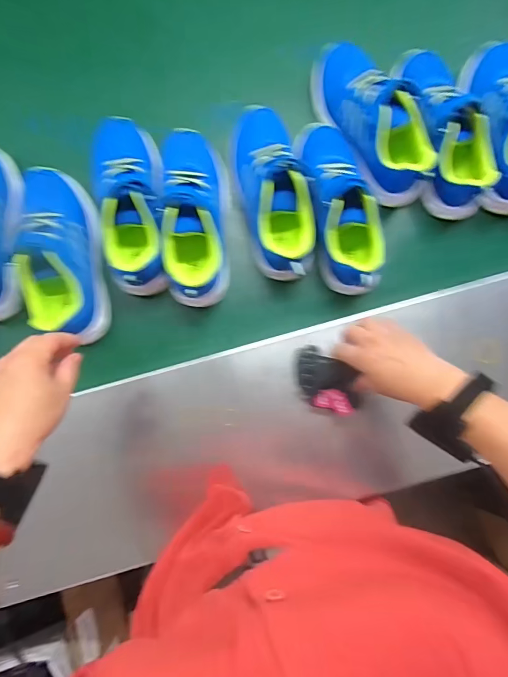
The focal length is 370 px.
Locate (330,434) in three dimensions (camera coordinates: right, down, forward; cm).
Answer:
(10.9, 13.8, 53.3)

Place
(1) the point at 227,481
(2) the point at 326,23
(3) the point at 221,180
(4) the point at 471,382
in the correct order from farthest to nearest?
1. (2) the point at 326,23
2. (3) the point at 221,180
3. (1) the point at 227,481
4. (4) the point at 471,382

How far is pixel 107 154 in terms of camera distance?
0.526m

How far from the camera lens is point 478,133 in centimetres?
50.4

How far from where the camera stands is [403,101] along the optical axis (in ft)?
1.618

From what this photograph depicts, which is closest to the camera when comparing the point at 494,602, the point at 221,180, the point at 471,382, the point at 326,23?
the point at 494,602

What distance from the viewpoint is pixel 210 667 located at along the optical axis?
186 mm

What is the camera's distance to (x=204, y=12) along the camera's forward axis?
0.824 meters

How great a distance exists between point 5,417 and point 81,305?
212 mm

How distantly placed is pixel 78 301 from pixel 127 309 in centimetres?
7.1

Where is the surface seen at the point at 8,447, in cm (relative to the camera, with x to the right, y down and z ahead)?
(-18.9, 8.4, 28.7)

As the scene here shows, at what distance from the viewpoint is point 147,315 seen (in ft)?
1.766

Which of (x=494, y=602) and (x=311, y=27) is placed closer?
(x=494, y=602)

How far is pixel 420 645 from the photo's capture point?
0.178m

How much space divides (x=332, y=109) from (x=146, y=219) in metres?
0.320

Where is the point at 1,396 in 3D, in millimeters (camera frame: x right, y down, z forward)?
(-210, 48, 310)

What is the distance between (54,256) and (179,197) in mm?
168

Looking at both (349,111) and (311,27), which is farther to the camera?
(311,27)

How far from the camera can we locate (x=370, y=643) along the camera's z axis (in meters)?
0.183

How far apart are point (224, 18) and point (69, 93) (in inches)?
15.68

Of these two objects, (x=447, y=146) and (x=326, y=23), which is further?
(x=326, y=23)

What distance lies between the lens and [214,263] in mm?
484

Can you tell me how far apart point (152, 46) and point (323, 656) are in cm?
106.4
